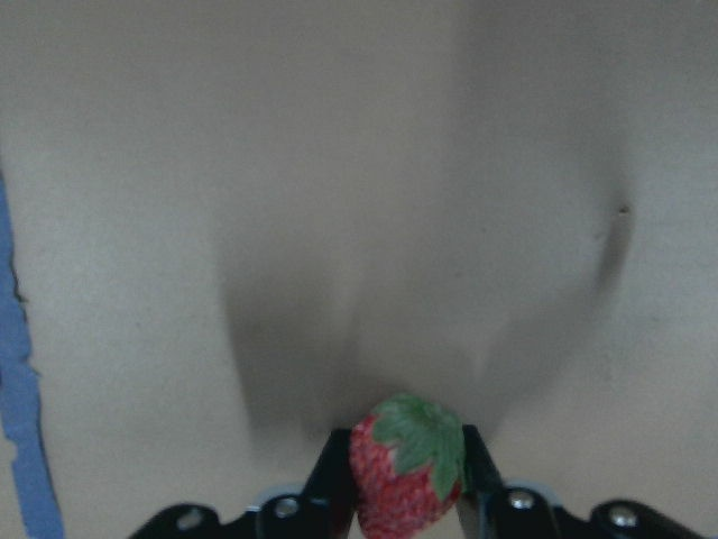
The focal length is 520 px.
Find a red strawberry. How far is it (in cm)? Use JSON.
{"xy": [407, 446], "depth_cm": 12.7}
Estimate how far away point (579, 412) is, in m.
0.159
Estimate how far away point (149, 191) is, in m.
0.113
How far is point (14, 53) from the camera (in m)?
0.100
